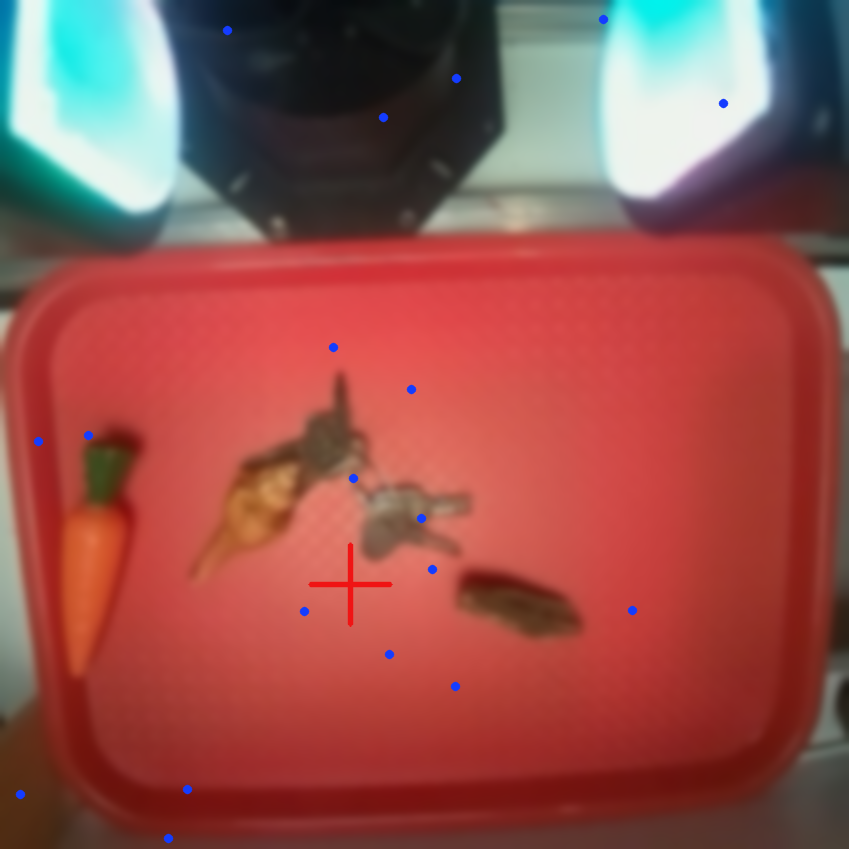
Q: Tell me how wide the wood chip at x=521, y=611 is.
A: That'd be about 2.4 cm.
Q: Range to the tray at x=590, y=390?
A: The tray at x=590, y=390 sits about 29.9 cm away.
